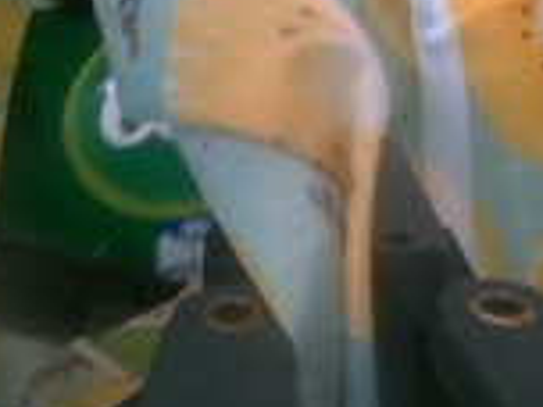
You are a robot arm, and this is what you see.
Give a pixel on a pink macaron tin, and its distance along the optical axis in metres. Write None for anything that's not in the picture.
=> None
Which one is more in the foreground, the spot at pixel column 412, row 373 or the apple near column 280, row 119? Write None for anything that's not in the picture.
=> None
